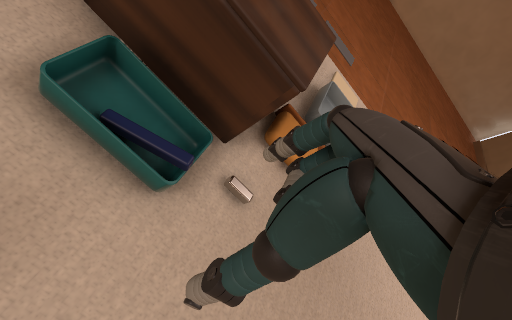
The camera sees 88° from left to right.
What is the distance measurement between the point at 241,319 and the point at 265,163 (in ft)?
0.631

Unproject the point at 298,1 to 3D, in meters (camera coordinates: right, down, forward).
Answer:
(0.047, -0.176, 0.294)

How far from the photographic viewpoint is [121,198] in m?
0.242

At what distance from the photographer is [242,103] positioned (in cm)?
28.4

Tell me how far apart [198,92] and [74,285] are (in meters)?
0.211

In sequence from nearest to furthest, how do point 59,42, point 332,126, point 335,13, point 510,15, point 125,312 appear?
point 332,126 < point 125,312 < point 59,42 < point 335,13 < point 510,15

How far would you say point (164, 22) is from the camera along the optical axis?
258 mm

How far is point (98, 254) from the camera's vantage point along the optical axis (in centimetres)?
21.7

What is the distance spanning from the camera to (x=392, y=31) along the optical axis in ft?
14.936

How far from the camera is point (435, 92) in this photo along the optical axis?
5.175m

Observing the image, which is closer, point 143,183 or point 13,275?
point 13,275

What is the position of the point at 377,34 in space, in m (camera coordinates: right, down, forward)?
(1.781, -1.840, 3.879)

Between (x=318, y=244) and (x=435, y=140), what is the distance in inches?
1.71

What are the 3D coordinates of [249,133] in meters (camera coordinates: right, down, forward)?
(-0.009, -0.038, 0.376)

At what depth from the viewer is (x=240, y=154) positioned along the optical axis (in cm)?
35.2

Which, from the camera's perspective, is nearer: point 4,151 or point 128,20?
point 4,151

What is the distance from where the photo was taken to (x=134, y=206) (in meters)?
0.246

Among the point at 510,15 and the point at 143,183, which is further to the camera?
the point at 510,15

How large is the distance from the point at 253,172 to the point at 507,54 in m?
7.065

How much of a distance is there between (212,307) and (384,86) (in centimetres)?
360.8

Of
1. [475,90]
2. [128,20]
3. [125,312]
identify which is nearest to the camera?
[125,312]

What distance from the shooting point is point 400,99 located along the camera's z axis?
354.3 centimetres

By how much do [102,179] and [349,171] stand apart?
230 mm
